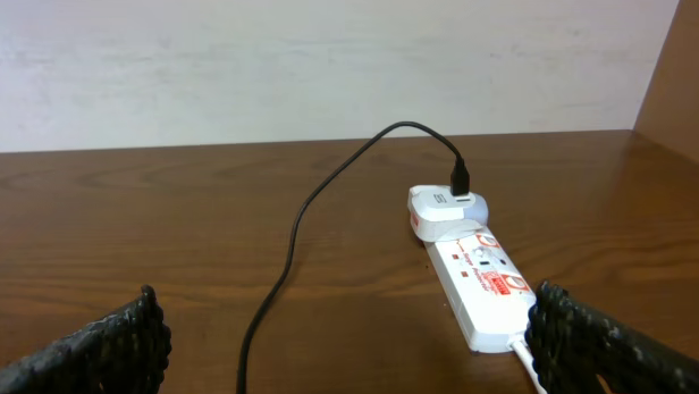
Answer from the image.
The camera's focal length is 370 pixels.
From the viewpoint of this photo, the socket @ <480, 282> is 30.2 cm away.
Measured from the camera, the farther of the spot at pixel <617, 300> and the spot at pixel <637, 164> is the spot at pixel <637, 164>.
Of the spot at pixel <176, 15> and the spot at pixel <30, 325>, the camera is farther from the spot at pixel <176, 15>.
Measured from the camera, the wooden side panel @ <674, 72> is 57.1 cm away.
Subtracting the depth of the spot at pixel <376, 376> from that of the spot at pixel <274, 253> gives 11.3 cm.
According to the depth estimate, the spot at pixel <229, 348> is 27.8 cm from the camera.
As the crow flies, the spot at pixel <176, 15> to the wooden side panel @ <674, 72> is 74.6 cm.
